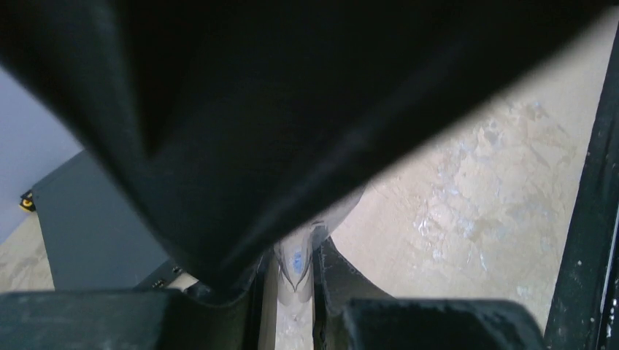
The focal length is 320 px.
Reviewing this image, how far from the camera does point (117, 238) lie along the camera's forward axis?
15.44 inches

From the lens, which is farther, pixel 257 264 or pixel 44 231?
pixel 44 231

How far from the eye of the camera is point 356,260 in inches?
13.77

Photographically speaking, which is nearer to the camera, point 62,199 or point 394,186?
point 394,186

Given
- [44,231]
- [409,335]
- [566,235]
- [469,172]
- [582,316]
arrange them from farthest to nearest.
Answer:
[44,231], [469,172], [566,235], [582,316], [409,335]

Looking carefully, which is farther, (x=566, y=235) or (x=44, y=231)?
(x=44, y=231)

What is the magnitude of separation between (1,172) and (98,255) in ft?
0.830

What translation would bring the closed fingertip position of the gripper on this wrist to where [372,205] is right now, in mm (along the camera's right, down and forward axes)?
(78, 11, 230)

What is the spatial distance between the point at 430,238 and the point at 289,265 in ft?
0.891

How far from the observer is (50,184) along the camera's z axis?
1.577 feet

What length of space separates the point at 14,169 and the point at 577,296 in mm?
748

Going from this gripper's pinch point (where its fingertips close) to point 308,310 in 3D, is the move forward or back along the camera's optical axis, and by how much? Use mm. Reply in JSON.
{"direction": "forward", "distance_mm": 185}

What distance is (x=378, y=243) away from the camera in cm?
35.4

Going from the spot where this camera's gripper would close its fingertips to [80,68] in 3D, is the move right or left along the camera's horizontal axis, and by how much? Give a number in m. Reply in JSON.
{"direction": "left", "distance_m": 0.026}

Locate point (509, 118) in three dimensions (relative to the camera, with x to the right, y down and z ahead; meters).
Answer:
(0.247, -0.073, 0.395)

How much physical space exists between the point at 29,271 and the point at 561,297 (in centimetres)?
66.8

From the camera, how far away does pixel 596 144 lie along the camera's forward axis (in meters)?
0.352

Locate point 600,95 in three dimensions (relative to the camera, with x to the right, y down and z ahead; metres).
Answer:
(0.351, -0.098, 0.382)

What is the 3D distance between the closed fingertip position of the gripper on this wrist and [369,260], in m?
0.221

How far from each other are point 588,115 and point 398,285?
0.307m

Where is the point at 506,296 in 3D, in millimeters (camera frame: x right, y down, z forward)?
(184, 115, 297)

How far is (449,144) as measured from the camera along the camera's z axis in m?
0.397

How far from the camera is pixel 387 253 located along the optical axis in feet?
1.133

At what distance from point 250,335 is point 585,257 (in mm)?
362

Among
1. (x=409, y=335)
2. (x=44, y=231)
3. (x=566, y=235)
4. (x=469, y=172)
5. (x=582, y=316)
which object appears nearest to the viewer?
(x=409, y=335)

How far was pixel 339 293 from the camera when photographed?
0.072 m

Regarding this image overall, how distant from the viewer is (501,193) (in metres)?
0.349
